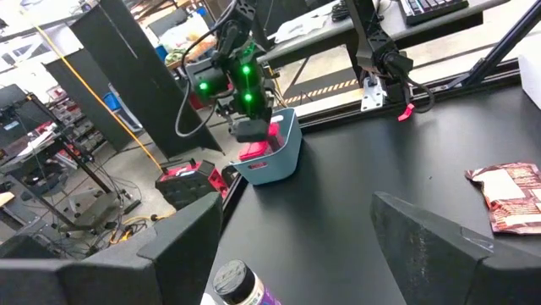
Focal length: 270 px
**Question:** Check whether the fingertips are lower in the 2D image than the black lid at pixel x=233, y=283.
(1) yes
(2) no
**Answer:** (2)

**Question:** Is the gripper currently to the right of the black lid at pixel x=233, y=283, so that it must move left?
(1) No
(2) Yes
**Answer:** (2)

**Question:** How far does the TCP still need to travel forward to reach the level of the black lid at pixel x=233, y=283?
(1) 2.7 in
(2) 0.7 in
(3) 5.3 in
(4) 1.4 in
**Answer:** (3)

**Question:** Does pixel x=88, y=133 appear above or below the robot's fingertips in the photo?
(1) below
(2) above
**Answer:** (2)

